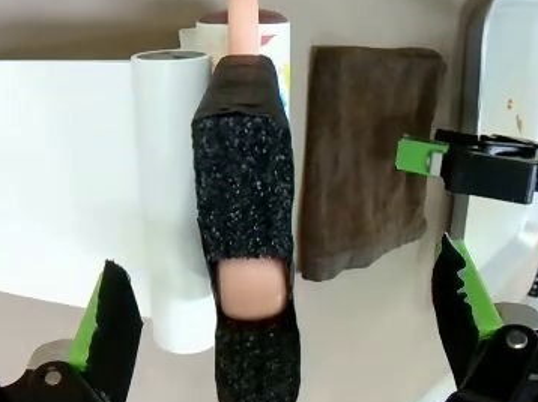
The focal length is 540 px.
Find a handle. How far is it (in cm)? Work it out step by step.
Position in the image: (247, 189)
Endpoints: (197, 205), (293, 198)
Apparent span = √((293 - 197)² + (205 - 198)²) = 96 px
True span ≈ 2.0 cm
Distance = focal length × true span / apparent span = 540 × 2.0 / 96 = 11.2 cm
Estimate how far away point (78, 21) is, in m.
0.233
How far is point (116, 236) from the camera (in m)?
0.194
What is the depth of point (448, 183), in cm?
33.0
